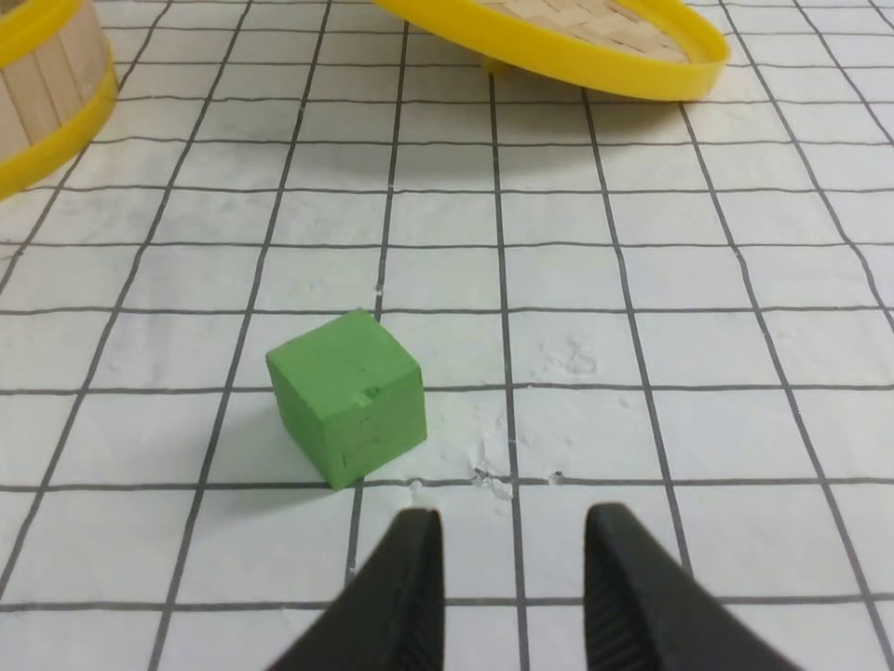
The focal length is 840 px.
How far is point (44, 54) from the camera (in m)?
0.371
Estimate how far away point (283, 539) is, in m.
0.248
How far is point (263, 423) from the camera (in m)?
0.281
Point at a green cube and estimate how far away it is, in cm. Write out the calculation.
Position in the image: (345, 374)
Endpoints: (314, 330), (388, 460)
Size in pixels = √((388 − 314)² + (460 − 330)²) = 150 px
Real size ≈ 4.7 cm
Depth = focal length × real size / size in pixels = 840 × 4.7 / 150 = 26.3 cm
